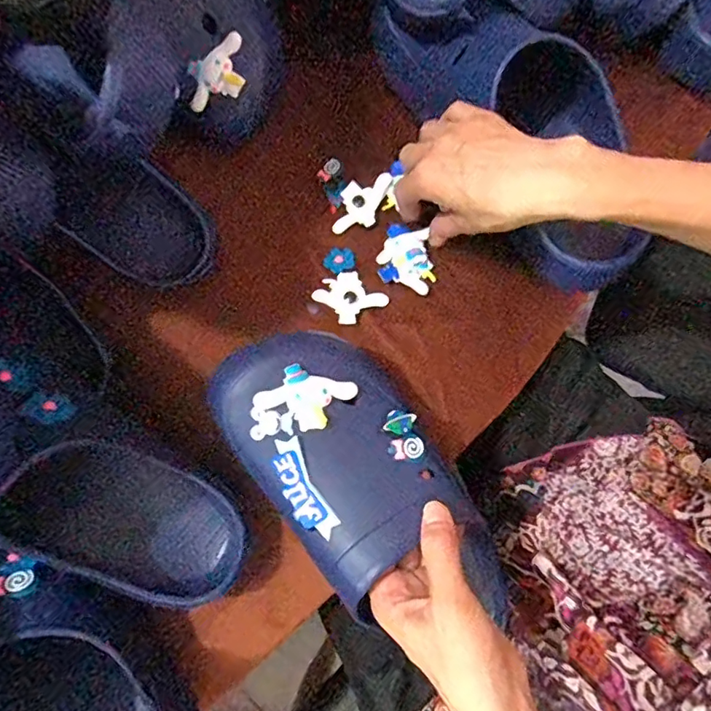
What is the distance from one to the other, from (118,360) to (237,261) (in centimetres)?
12.0

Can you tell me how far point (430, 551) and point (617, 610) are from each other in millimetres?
199

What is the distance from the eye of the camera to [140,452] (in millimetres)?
384

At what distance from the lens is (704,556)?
400mm

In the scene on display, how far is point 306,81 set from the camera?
0.444 meters

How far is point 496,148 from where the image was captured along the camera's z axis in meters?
0.342

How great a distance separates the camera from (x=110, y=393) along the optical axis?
385 millimetres

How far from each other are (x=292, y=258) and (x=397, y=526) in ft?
0.764

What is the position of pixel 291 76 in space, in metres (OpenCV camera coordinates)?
(-0.052, -0.226, 0.439)

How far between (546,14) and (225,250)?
1.071ft

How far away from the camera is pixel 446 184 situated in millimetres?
358

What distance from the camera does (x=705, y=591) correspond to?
14.99 inches

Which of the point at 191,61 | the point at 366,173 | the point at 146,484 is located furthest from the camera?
the point at 366,173

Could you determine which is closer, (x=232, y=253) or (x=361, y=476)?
(x=361, y=476)

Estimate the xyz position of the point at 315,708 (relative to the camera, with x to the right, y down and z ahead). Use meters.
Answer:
(-0.041, 0.361, 0.552)

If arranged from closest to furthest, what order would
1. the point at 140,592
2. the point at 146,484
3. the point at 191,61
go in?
the point at 140,592
the point at 146,484
the point at 191,61

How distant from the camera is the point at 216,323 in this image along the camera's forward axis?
0.439m

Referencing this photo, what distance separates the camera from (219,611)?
1.320 ft

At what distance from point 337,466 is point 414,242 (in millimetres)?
203

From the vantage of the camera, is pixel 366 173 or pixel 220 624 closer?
pixel 220 624

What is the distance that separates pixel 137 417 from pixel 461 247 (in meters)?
0.286

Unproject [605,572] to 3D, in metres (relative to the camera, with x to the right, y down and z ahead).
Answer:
(0.199, 0.173, 0.429)

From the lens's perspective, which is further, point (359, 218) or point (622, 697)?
point (359, 218)
